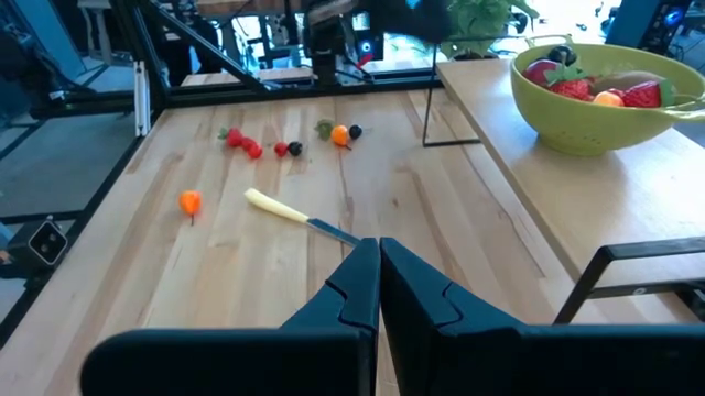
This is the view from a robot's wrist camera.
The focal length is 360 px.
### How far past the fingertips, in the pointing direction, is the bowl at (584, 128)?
Approx. 192 mm.

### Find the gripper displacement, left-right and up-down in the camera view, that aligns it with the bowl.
About 178 mm to the right and 7 mm up.

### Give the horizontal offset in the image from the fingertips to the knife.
Maybe 128 mm to the left.

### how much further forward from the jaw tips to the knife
That'd be 377 mm.

